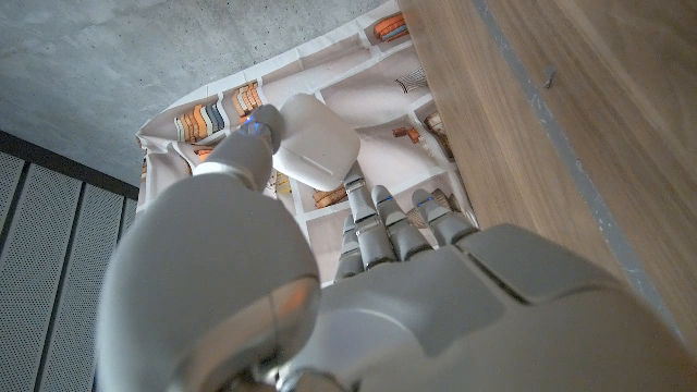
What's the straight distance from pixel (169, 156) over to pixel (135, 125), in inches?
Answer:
19.1 inches
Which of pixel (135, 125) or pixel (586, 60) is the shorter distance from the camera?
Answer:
pixel (586, 60)
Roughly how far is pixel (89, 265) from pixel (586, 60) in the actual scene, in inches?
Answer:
67.9 inches
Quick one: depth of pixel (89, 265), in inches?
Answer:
44.9 inches
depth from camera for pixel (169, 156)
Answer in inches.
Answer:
29.6 inches
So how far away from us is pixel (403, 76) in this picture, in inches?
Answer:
26.2 inches
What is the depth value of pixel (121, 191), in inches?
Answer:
53.3 inches
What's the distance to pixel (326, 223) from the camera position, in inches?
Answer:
21.7 inches
